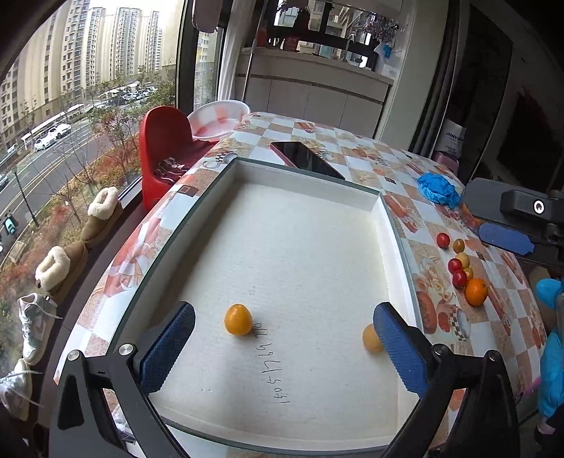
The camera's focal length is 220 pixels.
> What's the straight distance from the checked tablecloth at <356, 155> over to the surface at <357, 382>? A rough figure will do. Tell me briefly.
Around 19 inches, point to point.
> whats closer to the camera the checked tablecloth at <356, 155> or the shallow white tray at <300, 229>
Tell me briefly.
That would be the shallow white tray.
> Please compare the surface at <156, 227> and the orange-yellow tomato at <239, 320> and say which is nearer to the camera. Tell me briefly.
Looks like the orange-yellow tomato at <239, 320>.
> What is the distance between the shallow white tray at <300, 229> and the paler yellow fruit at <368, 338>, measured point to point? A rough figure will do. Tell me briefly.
About 5 inches.
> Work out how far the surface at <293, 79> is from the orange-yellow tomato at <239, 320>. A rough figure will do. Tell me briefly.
Around 66 inches, point to point.
